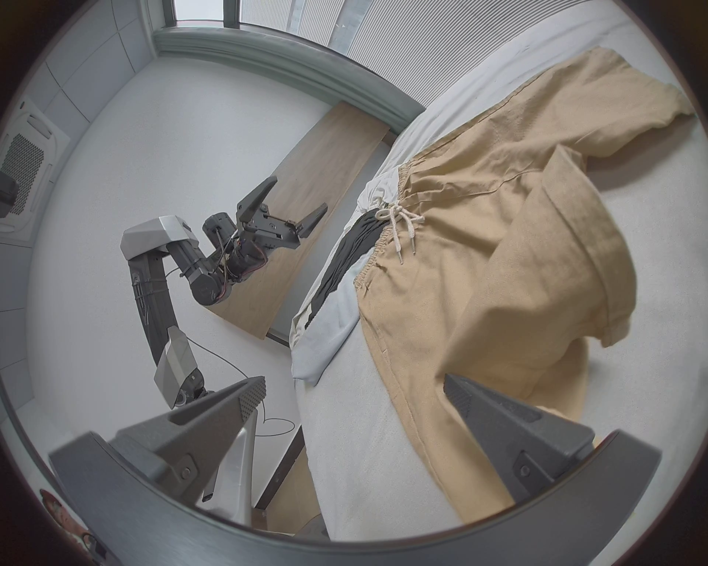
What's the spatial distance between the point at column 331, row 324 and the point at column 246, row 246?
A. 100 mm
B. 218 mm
B. 218 mm
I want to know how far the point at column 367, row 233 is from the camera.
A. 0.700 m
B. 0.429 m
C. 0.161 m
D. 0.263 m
B. 0.429 m
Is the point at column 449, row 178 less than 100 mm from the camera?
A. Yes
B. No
B. No
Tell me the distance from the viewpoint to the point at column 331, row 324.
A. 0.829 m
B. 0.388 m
B. 0.388 m
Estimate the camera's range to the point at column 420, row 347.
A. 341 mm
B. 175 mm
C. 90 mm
B. 175 mm
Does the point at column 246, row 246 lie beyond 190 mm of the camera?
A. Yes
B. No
A. Yes
